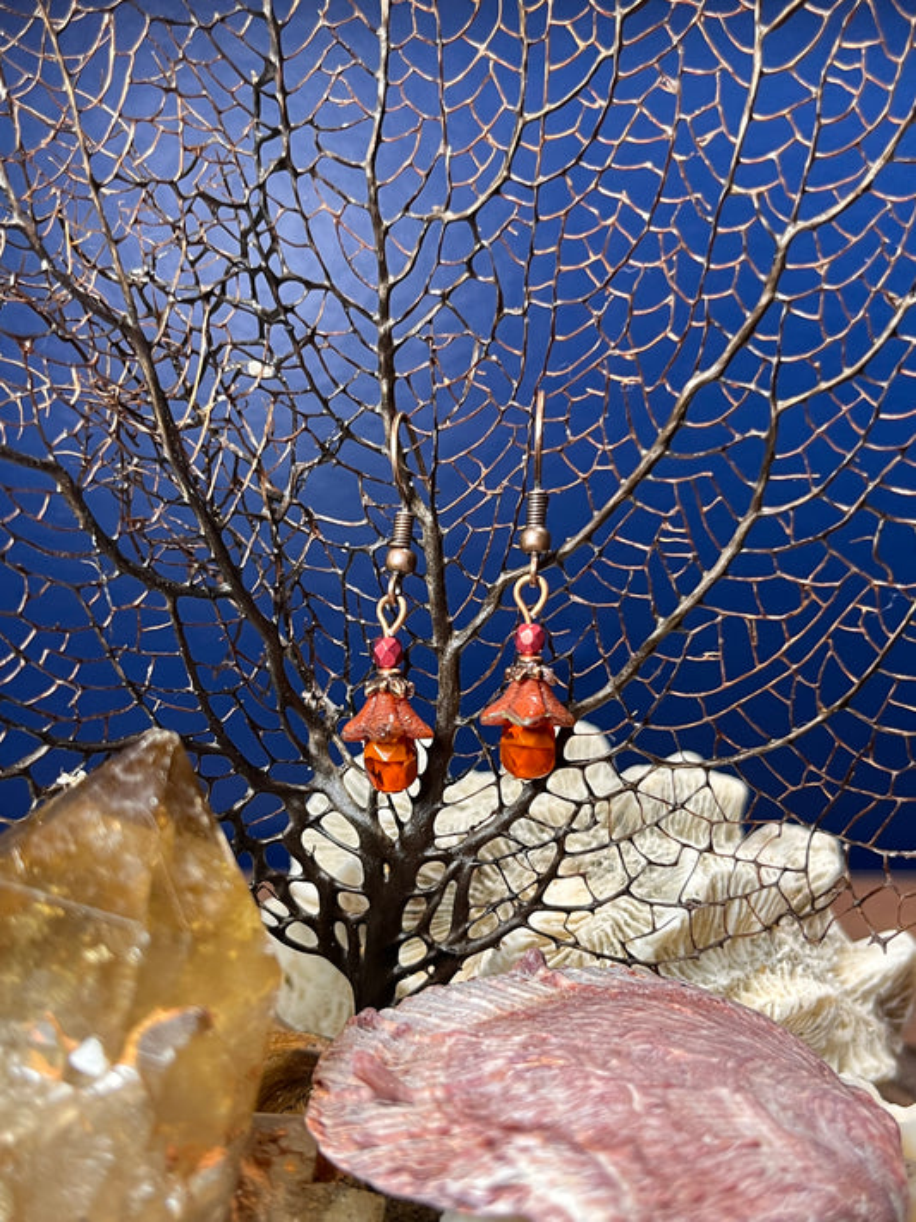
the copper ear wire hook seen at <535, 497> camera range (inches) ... 7.1
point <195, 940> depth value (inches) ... 6.0
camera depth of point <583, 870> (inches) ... 8.9
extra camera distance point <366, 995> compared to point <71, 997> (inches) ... 1.8
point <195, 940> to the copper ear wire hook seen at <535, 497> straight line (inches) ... 2.5
